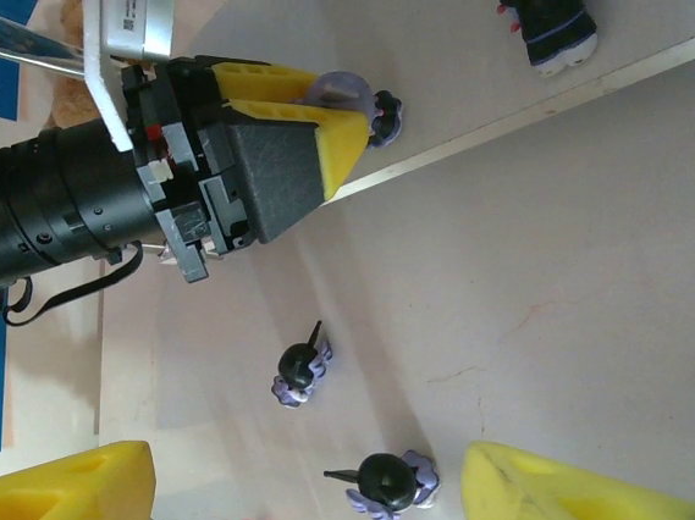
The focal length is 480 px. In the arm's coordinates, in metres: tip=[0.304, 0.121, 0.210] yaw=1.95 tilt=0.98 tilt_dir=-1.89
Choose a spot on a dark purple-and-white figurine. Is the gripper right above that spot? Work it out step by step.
Dark purple-and-white figurine: pixel (302, 363)
Where the gripper would land: (625, 393)
Gap right in the image ≈ -0.199 m
Gap up in the image ≈ 0.007 m
Image right, in the arm's axes = (cos(yaw), sin(yaw)) = (cos(1.95), sin(1.95)) = (-0.370, 0.929)
Image up, in the arm's axes = (-sin(yaw), cos(yaw)) = (-0.929, -0.370)
Move = gap right × image right + gap up × image up = -0.199 × (-0.370, 0.929) + 0.007 × (-0.929, -0.370) = (0.067, -0.187) m
Target = tip + move = (0.304, 0.121) + (0.067, -0.187) = (0.371, -0.066) m
Length of the move = √(0.067² + (-0.187)²) = 0.199 m
Lined up (within 0.02 m)? 0.199 ≥ 0.02, so no
